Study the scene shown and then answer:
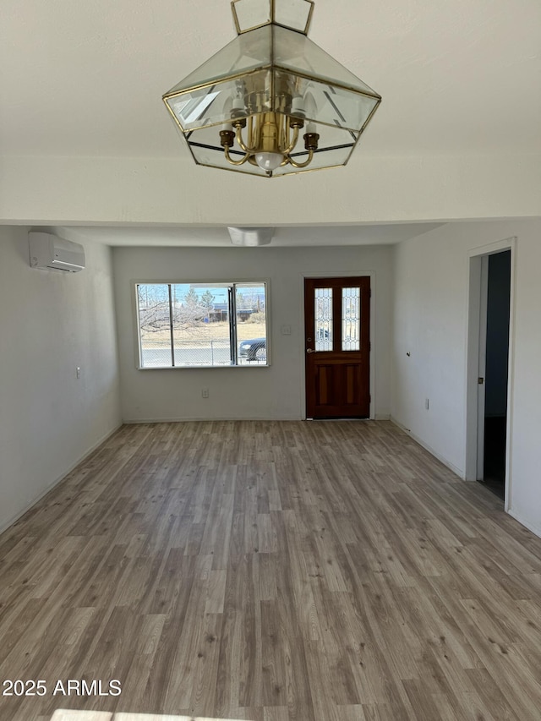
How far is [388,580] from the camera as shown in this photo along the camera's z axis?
8.55ft

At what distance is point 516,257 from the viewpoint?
3260 mm

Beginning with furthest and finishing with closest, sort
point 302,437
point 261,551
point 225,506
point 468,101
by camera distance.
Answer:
1. point 302,437
2. point 225,506
3. point 261,551
4. point 468,101

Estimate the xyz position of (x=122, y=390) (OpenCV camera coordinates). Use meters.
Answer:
(-2.15, 0.43, 6.40)

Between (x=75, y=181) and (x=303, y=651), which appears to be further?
(x=75, y=181)

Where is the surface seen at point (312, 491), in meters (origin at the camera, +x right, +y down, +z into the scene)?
(0.37, 1.17, 3.95)

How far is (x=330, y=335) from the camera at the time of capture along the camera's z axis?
642 cm

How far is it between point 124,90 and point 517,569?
326 cm

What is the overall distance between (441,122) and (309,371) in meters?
4.55

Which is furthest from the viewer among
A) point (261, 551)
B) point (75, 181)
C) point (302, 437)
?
point (302, 437)

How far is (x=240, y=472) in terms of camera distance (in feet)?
14.7

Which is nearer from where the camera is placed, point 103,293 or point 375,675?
point 375,675

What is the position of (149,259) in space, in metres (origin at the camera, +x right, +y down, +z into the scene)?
(-1.71, -1.43, 6.23)

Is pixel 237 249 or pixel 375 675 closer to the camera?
pixel 375 675

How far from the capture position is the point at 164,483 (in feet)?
13.9

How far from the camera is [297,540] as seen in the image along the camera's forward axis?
3084 millimetres

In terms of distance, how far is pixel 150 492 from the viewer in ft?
13.2

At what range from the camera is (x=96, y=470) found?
4.57 m

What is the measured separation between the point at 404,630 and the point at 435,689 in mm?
350

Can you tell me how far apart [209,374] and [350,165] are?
4.30 meters

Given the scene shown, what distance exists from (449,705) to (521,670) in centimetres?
42

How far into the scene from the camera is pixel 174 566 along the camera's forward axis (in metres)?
2.79

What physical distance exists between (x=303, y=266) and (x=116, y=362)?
2962mm
